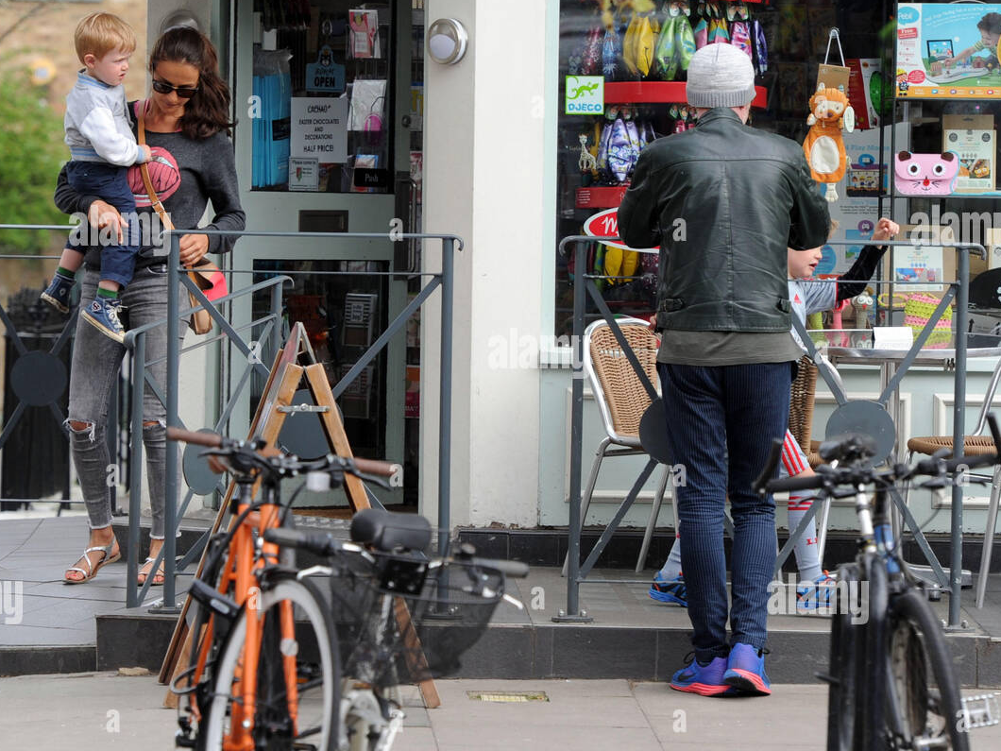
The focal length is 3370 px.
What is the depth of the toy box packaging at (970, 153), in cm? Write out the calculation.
Opposite edges: (968, 114), (968, 193)
True size ≈ 36.9 cm
Size in the image = 193 − 114 = 79 px
Distance = focal length × true size / size in the image = 3370 × 36.9 / 79 = 1574.1 cm
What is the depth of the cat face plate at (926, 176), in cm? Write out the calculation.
Opposite edges: (894, 172), (958, 172)
True size ≈ 29.8 cm
Size in the image = 958 − 894 = 64 px
Distance = focal length × true size / size in the image = 3370 × 29.8 / 64 = 1569.2 cm
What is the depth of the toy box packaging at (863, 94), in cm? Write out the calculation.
Opposite edges: (862, 59), (866, 129)
True size ≈ 33.0 cm
Size in the image = √((866 − 862)² + (129 − 59)²) = 70 px
Distance = focal length × true size / size in the image = 3370 × 33.0 / 70 = 1588.7 cm
